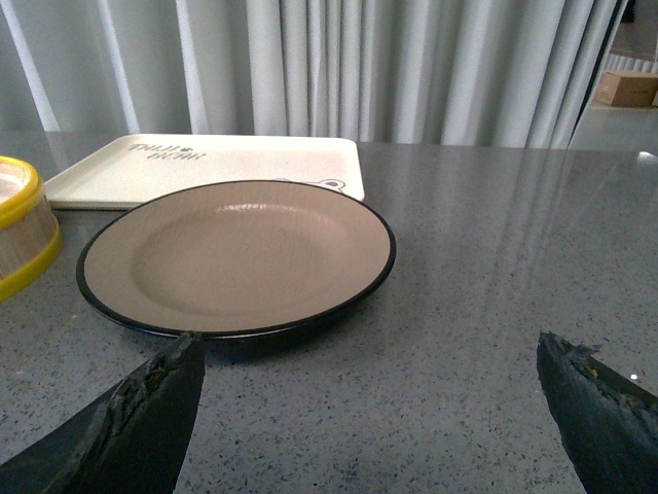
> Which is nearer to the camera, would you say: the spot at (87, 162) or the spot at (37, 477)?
the spot at (37, 477)
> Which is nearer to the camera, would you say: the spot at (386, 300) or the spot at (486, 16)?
the spot at (386, 300)
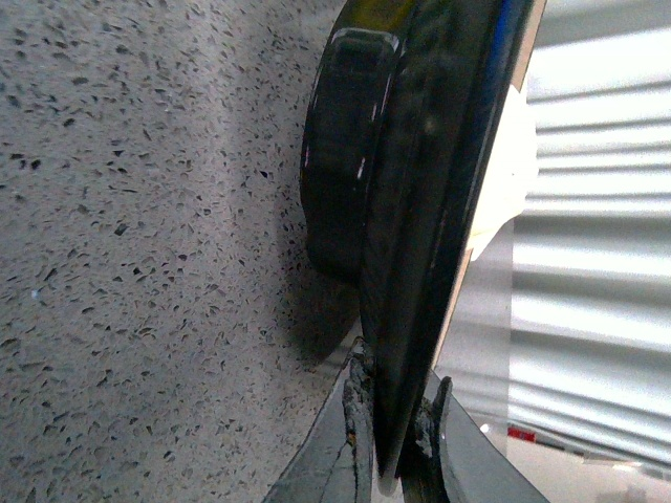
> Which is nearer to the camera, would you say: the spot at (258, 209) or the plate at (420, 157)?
the plate at (420, 157)
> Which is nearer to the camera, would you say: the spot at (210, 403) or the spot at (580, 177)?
the spot at (210, 403)
